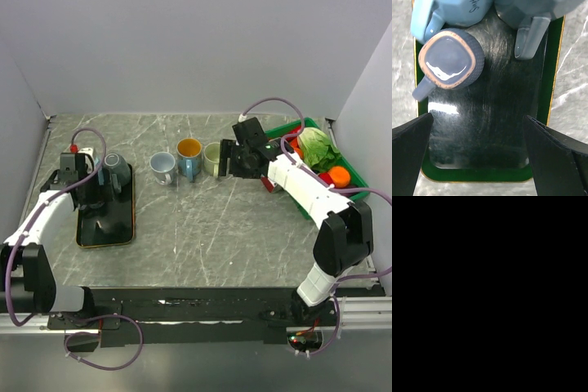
(1) From the camera's point of view, which is nearer: the mug at (451, 59) or the spot at (494, 88)?
Solution: mug at (451, 59)
(2) Tell me the distance from the viewpoint to the spot at (540, 58). Use centimetres. Just the number.
Solution: 22.7
(3) Is the spot at (505, 148) at a shallower depth than the spot at (412, 152)?
Solution: Nope.
(4) Looking at this photo, what's the depth of the spot at (502, 93)? Use centimetres. Just the number.
Solution: 23.3
(5) Camera-to-spot at (526, 149) range? Use centimetres. Just the number.
Solution: 25.7
(6) i need the depth for the spot at (551, 63)
Use centimetres. Just the number.
Solution: 21.8
